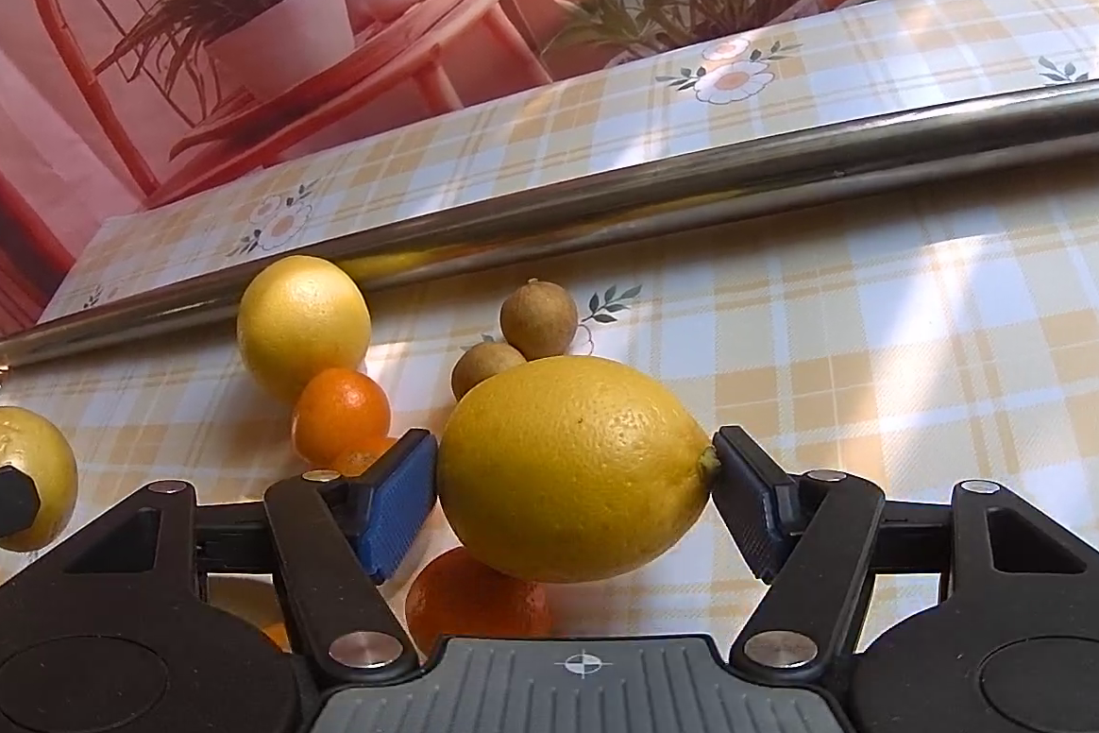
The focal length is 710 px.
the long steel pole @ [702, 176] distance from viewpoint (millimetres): 244
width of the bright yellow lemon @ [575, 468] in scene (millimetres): 51
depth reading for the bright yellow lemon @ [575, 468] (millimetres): 118
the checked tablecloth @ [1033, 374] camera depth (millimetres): 171
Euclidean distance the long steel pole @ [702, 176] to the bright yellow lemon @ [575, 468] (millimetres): 151
